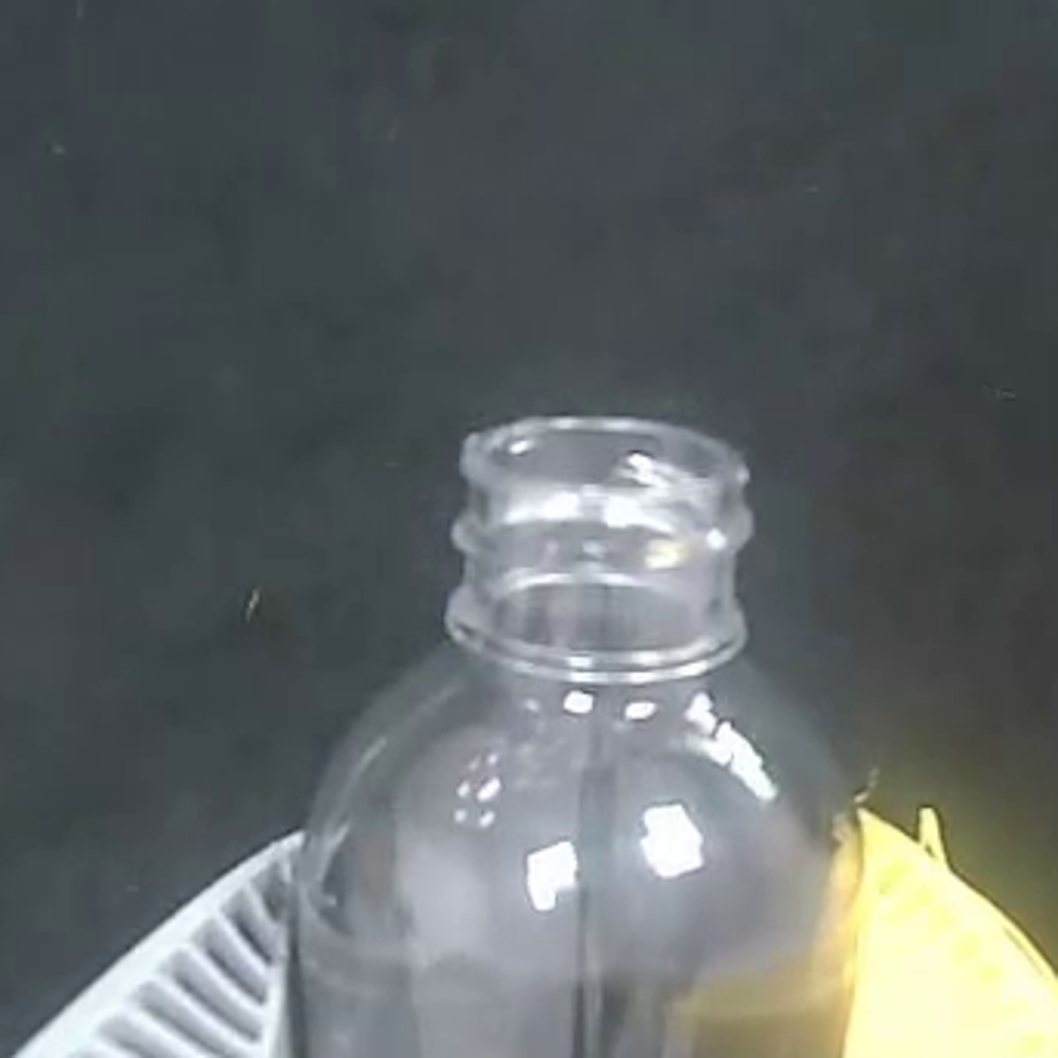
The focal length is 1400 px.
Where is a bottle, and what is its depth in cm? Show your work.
Pixel: (578, 883)
Opposite edges: (294, 922), (855, 922)
Size in the image = 855 - 294 = 561 px
True size: about 4.4 cm
Distance from the camera = focal length * true size / size in the image = 1400 * 4.4 / 561 = 11.0 cm
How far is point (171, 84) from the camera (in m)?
0.207
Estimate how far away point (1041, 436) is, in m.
0.232
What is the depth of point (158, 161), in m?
0.205
